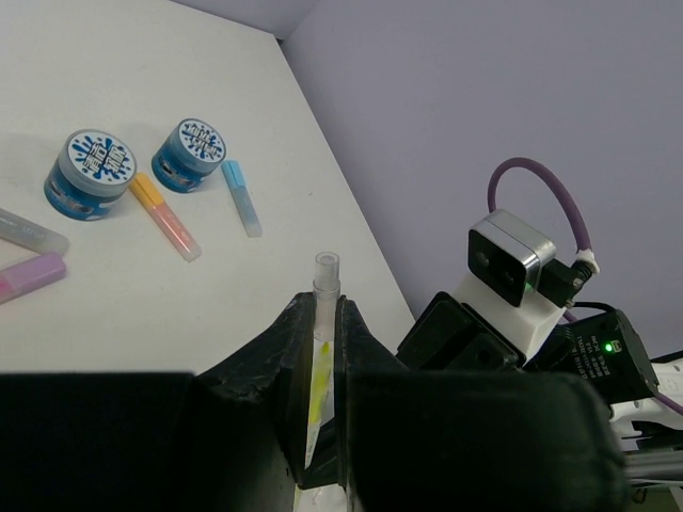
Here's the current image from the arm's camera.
The distance separating the orange marker at [162, 217] and the light-blue marker at [241, 197] is roughly 5.1 inches.
Measured from the camera, the closer of the light-blue marker at [241, 197] and the orange marker at [162, 217] is the orange marker.
Depth comparison of point [60, 226] and the thin yellow-green pen at [324, 280]: the farther is point [60, 226].
